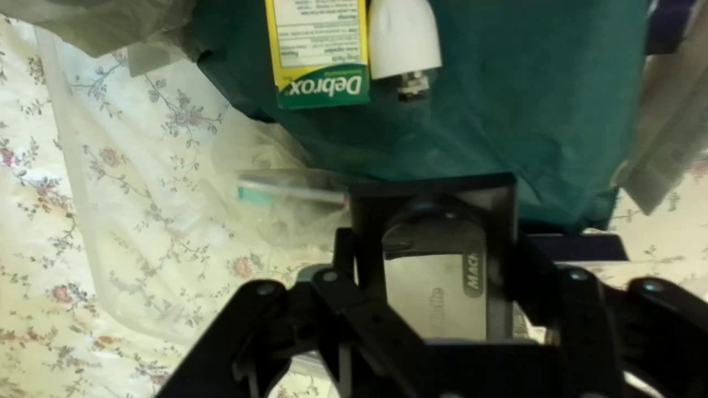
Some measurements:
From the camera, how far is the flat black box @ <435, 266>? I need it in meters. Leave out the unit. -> 0.143
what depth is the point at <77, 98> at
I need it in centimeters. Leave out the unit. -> 45.6
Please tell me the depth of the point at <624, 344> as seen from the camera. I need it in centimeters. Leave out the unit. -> 11.4
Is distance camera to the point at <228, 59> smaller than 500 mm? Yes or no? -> yes
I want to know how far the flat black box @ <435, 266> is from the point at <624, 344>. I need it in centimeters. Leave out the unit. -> 5.8
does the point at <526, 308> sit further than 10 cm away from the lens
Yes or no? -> yes
